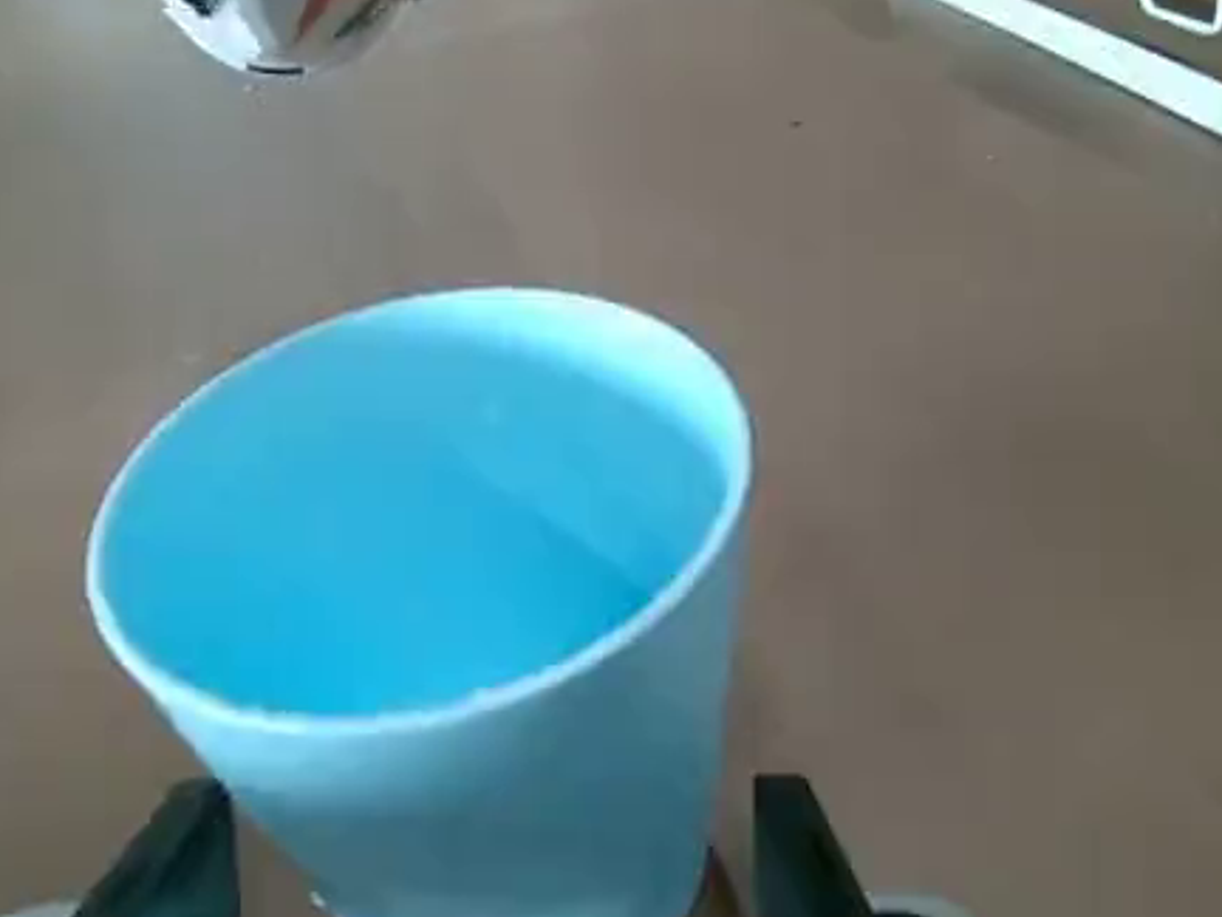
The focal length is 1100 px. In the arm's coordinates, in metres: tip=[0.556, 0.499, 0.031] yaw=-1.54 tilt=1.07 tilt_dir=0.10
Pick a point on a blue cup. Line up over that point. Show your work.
Blue cup: at (417, 570)
Where the gripper would land: (529, 903)
Gap right in the picture ≈ -0.011 m
Gap up in the picture ≈ 0.030 m
Picture right, in the arm's axes = (cos(yaw), sin(yaw)) = (cos(-1.54), sin(-1.54)) = (0.031, -1.000)
Picture up, in the arm's axes = (-sin(yaw), cos(yaw)) = (1.000, 0.031)
Move = gap right × picture right + gap up × picture up = -0.011 × (0.031, -1.000) + 0.030 × (1.000, 0.031) = (0.030, 0.012) m
Goal = tip + move = (0.556, 0.499) + (0.030, 0.012) = (0.586, 0.511) m
Length of the move = √(0.030² + 0.012²) = 0.032 m
Lined up before moving (within 0.02 m)? 0.032 ≥ 0.02, so no
